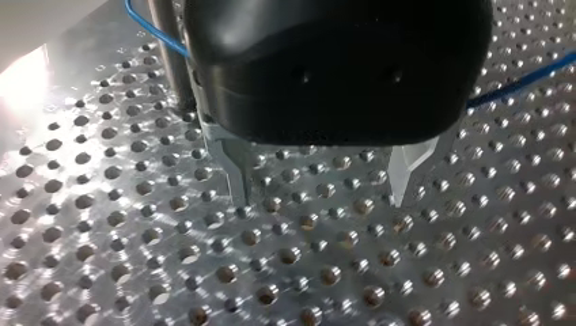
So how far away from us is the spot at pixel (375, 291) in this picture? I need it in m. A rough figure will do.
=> 0.18
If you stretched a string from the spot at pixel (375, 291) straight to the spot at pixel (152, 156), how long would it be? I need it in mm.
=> 131
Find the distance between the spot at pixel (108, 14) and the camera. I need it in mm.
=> 294
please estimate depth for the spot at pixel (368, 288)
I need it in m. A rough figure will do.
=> 0.18
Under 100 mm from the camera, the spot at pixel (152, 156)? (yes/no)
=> No
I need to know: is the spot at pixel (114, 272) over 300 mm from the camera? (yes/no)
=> No
